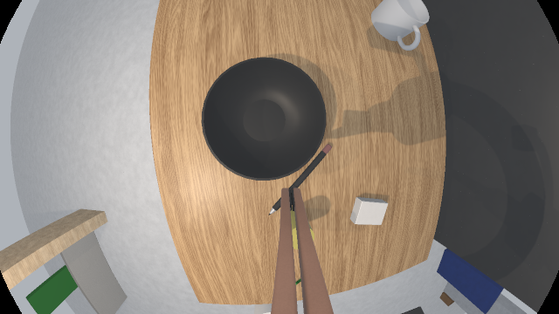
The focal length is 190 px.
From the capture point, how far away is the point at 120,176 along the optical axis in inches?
35.67

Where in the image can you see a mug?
(399,21)

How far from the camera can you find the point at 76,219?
705 mm

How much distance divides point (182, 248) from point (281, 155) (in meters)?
0.258

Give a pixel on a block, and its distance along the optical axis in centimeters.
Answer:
(369, 211), 28.4 centimeters

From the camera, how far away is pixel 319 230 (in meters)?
0.307

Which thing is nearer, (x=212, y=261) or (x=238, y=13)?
(x=238, y=13)

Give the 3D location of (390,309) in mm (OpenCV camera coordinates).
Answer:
(1135, 1553, 1220)

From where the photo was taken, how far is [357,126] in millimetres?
289

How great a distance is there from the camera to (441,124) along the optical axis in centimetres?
30.1

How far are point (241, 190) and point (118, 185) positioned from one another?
119.1cm

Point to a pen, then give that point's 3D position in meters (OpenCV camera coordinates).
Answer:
(304, 174), at (0.038, 0.027, 0.283)

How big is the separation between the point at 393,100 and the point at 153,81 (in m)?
0.429

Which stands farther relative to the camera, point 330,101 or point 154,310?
point 154,310

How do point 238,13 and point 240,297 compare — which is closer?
point 238,13

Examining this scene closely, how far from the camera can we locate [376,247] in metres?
0.323

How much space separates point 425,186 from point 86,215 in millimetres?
1811

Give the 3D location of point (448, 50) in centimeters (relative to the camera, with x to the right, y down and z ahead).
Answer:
(46.6, -29.5, 30.5)

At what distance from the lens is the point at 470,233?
28.6 centimetres

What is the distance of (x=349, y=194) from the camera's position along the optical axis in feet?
0.992

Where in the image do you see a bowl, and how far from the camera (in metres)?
(264, 119), 0.274 metres
